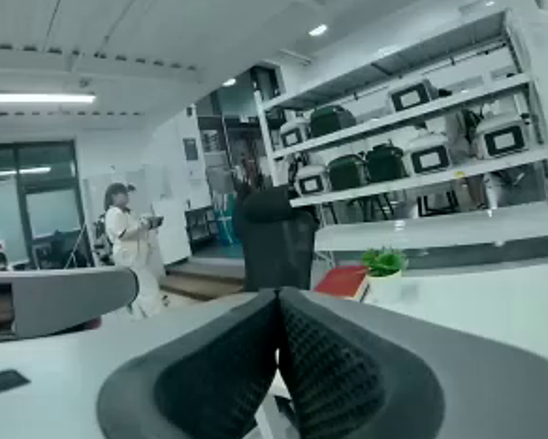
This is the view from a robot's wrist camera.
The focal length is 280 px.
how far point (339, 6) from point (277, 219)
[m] Looks like 2.144 m.
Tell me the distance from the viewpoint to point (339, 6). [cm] Roughly 211.8 cm.
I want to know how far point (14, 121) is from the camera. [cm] 318.4 cm, roughly.
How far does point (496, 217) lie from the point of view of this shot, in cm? Roughly 170.8 cm.
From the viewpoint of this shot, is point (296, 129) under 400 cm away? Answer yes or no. Yes.
